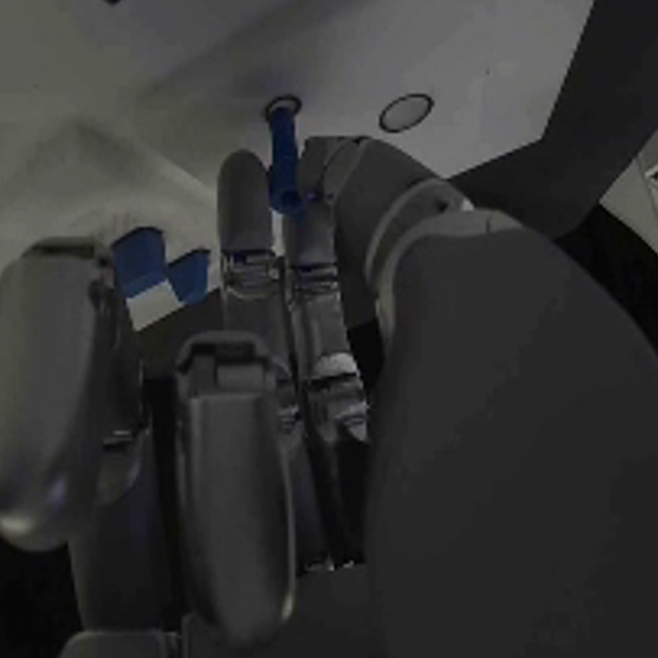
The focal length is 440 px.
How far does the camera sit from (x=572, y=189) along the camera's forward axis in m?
0.384

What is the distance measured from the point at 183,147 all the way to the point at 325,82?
5.0 centimetres

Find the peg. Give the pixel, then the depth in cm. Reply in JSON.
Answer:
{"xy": [283, 153], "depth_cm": 13.2}

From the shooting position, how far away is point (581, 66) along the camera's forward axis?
172 mm

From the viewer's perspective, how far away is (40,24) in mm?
80

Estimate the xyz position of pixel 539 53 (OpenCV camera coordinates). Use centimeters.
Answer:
(8.5, -9.3, 15.2)

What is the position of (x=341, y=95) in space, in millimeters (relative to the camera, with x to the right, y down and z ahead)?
(3, -62, 138)

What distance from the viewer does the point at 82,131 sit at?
0.377ft

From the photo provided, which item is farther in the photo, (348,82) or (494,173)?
(494,173)

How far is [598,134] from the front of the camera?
0.263m

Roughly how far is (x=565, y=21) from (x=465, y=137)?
0.071 meters

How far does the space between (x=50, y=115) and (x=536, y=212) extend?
43.3 centimetres

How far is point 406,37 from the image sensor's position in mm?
119

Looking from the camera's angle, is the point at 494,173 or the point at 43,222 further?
the point at 494,173

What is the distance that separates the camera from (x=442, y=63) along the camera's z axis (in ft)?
0.447

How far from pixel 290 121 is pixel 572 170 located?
0.982 ft

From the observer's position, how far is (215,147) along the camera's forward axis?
0.466ft

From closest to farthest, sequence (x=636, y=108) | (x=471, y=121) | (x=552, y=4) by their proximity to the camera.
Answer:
(x=552, y=4)
(x=471, y=121)
(x=636, y=108)
